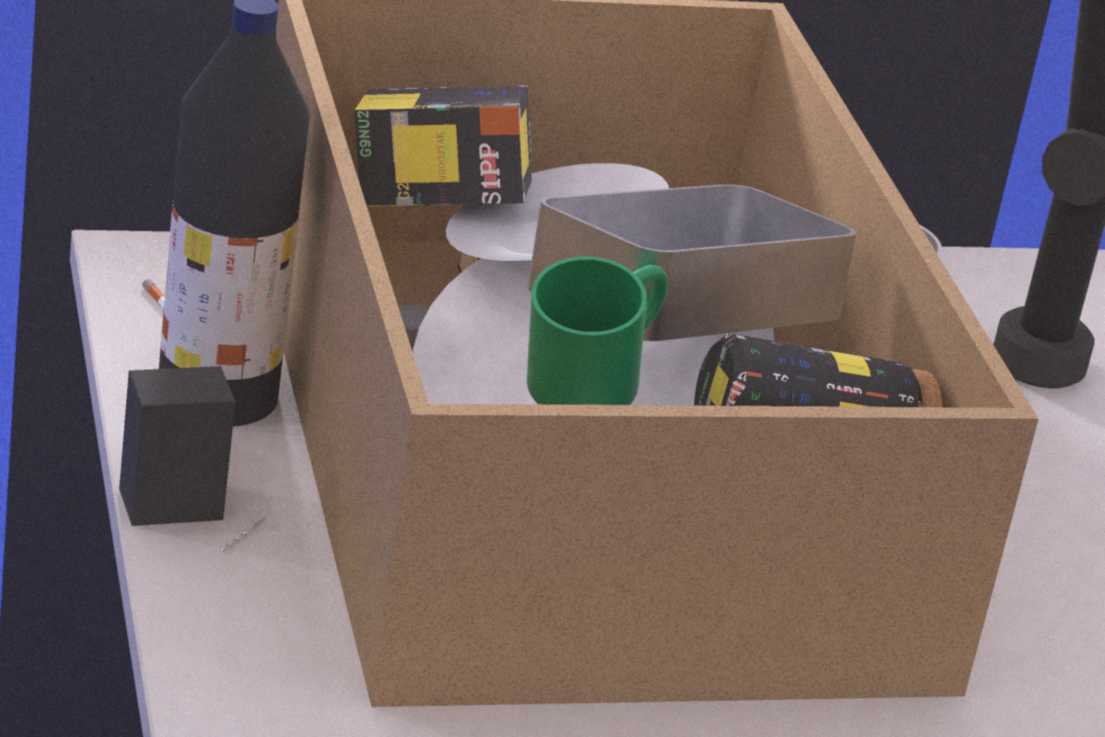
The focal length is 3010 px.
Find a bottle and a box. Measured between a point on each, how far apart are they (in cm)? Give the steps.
Bottle: pixel (236, 214), depth ≈ 205.7 cm
Box: pixel (444, 146), depth ≈ 224.1 cm
Offset in the image plane ≈ 14.8 cm
Depth offset = 224.1 - 205.7 = 18.4 cm
Total distance = √(offset in the image plane² + depth offset²) = √(14.8² + 18.4²) = 23.6 cm
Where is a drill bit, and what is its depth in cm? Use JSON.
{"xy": [244, 534], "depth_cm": 203.4}
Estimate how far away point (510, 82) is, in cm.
235.0
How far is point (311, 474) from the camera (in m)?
2.111
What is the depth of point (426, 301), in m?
2.332
